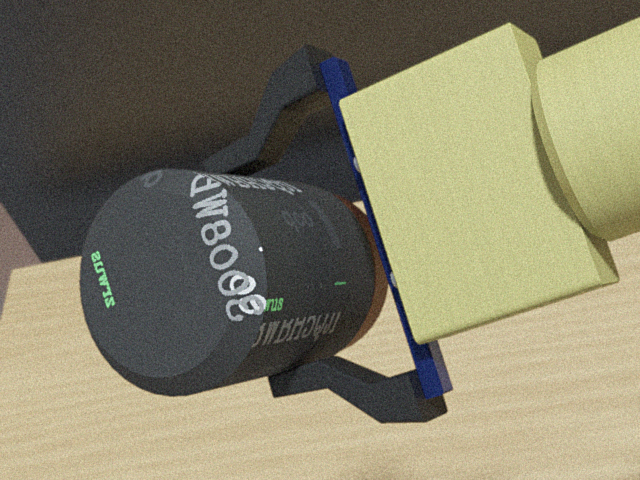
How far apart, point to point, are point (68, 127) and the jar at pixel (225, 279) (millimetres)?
~544 millimeters

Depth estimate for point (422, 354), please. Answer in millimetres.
~281 millimeters

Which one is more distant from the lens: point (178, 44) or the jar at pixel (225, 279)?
point (178, 44)

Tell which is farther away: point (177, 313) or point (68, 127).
point (68, 127)

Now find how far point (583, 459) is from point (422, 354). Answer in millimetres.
~331 millimeters

